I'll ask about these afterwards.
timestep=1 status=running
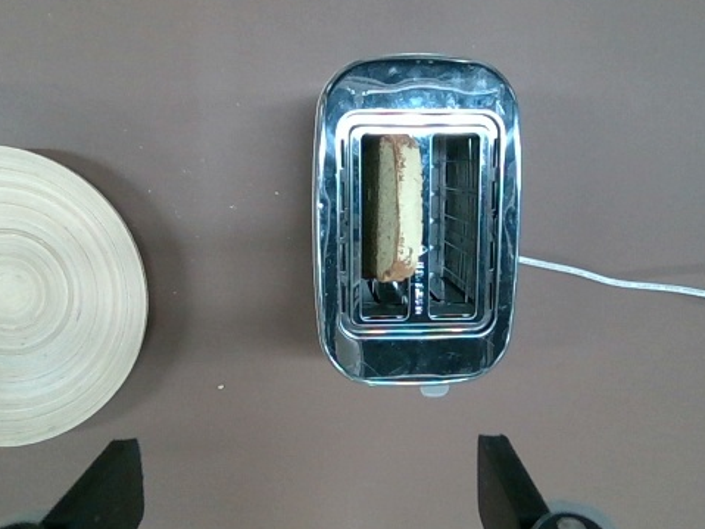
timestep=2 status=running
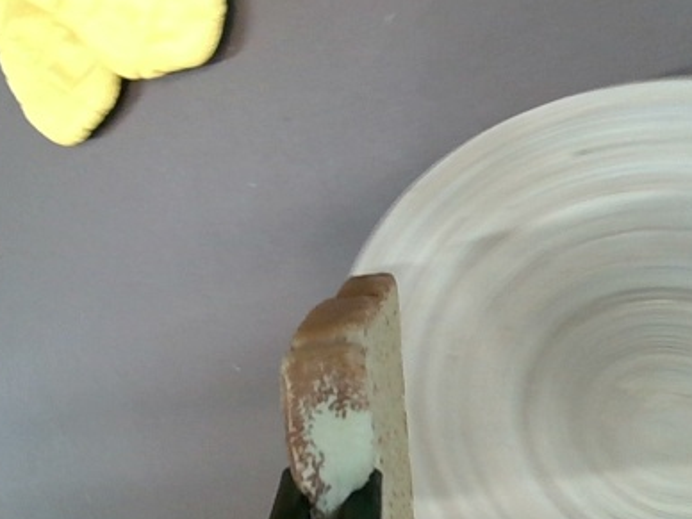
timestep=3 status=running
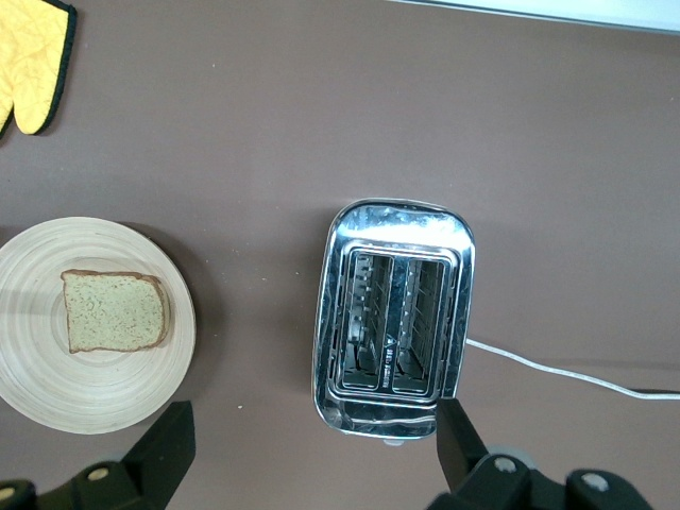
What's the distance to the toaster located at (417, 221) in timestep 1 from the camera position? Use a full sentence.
The z-distance from the camera to the toaster located at (417, 221) in timestep 1 is 42.2 centimeters.
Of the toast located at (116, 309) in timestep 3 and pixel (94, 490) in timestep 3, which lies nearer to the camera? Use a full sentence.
Between the toast located at (116, 309) in timestep 3 and pixel (94, 490) in timestep 3, the one more in the foreground is pixel (94, 490) in timestep 3.
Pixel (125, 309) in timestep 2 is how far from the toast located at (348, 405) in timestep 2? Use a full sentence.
The toast located at (348, 405) in timestep 2 and pixel (125, 309) in timestep 2 sit about 36.2 centimeters from each other.
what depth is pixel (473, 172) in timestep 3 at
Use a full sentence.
From the lens, pixel (473, 172) in timestep 3 is about 58.3 centimeters away.
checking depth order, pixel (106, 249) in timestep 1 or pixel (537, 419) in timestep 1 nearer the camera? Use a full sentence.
Of pixel (537, 419) in timestep 1 and pixel (106, 249) in timestep 1, the one nearer the lens is pixel (106, 249) in timestep 1.
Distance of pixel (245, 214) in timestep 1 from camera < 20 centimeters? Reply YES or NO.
NO
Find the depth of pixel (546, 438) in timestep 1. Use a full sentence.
Seen from the camera, pixel (546, 438) in timestep 1 lies at a depth of 65.6 centimeters.
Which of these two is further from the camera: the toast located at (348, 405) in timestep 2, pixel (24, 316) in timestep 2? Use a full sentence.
For the toast located at (348, 405) in timestep 2 versus pixel (24, 316) in timestep 2, the deeper object is pixel (24, 316) in timestep 2.
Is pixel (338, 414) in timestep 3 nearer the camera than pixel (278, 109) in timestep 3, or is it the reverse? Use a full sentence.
Between pixel (338, 414) in timestep 3 and pixel (278, 109) in timestep 3, the one that comes first in depth is pixel (338, 414) in timestep 3.
